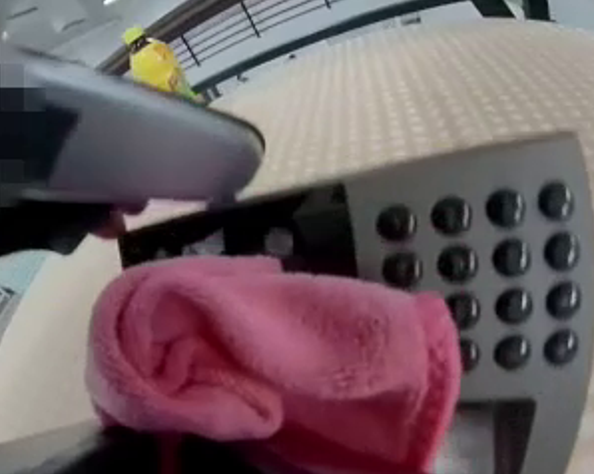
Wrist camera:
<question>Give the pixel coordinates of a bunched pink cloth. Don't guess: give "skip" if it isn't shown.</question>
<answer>(274, 353)</answer>
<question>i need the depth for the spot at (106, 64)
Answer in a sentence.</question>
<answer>Seen from the camera, the spot at (106, 64) lies at a depth of 86.4 centimetres.</answer>
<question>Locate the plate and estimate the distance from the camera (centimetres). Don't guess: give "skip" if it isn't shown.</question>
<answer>skip</answer>
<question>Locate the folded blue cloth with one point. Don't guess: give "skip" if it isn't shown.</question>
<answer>skip</answer>
